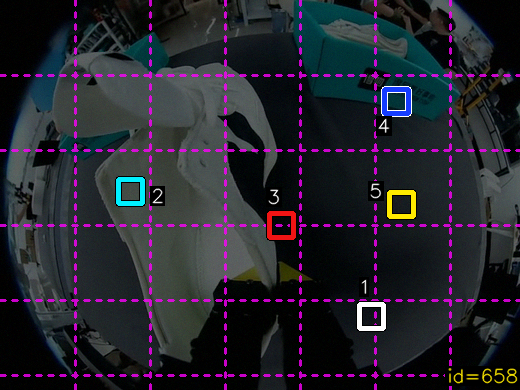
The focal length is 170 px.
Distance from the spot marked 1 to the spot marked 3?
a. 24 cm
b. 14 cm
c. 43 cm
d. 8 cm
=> a
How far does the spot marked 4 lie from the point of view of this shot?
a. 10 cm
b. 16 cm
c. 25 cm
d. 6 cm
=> c
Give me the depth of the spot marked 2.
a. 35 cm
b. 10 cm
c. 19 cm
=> b
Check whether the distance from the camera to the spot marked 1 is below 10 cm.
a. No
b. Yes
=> a
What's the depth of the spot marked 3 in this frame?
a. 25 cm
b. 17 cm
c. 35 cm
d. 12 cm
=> a
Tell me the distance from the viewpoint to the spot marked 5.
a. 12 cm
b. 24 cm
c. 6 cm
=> b
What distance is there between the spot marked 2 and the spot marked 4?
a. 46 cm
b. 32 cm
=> a
